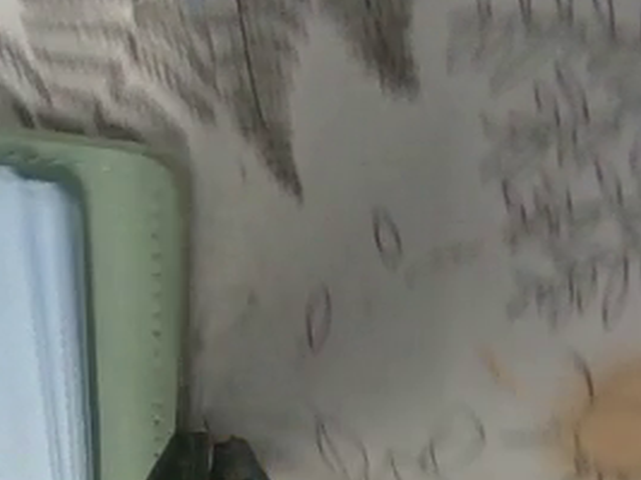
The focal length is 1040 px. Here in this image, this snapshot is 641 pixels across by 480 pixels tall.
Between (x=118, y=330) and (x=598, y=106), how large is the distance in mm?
69

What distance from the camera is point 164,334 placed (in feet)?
0.465

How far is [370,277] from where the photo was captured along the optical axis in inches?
5.21

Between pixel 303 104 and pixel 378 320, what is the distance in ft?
0.096

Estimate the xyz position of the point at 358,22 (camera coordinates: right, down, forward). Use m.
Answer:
(0.004, -0.024, 0.121)

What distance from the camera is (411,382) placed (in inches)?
5.36

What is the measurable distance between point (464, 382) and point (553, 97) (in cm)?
3.8

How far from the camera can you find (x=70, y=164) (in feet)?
0.451

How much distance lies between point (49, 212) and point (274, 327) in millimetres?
34

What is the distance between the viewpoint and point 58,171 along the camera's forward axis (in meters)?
0.138

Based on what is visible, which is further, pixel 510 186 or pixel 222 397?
pixel 222 397

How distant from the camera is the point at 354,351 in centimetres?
13.7

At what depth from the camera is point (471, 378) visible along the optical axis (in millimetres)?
133

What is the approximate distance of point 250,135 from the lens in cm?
13.0

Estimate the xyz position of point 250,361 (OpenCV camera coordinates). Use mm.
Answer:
(-10, 17, 142)

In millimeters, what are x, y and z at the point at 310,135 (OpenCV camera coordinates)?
(-1, -12, 128)

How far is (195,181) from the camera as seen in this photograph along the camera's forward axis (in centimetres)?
13.4

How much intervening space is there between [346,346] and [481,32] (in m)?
0.043

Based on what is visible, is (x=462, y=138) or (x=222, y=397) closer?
(x=462, y=138)
